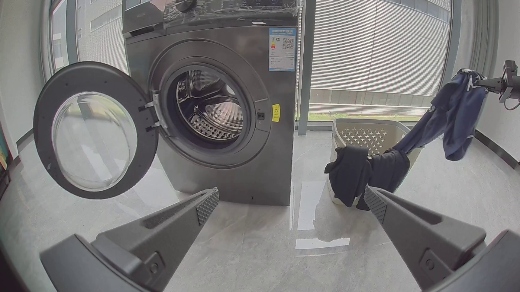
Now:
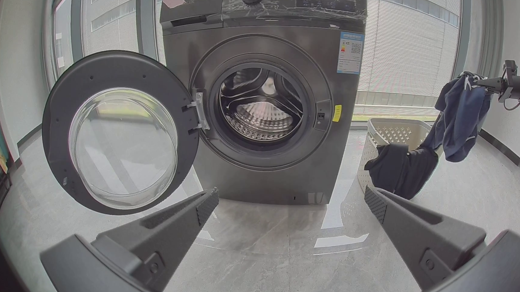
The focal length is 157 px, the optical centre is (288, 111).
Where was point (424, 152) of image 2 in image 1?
[390, 157]
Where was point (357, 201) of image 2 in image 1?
[322, 204]
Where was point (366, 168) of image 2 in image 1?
[325, 171]
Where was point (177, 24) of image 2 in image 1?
[134, 34]
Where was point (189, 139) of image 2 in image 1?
[147, 136]
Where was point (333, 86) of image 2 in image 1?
[268, 85]
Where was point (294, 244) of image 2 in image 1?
[248, 243]
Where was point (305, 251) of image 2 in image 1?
[257, 251]
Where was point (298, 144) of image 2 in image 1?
[244, 143]
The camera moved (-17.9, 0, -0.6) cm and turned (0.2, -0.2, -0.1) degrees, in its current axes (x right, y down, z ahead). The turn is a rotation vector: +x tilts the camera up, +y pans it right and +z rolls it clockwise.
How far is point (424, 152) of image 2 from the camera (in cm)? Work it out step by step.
Same point in image 1: (390, 157)
Lens distortion: too large to triangulate
Depth by eye ≈ 50.5 cm
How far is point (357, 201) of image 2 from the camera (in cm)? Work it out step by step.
Same point in image 1: (322, 204)
Lens distortion: too large to triangulate
Depth by eye ≈ 66.8 cm
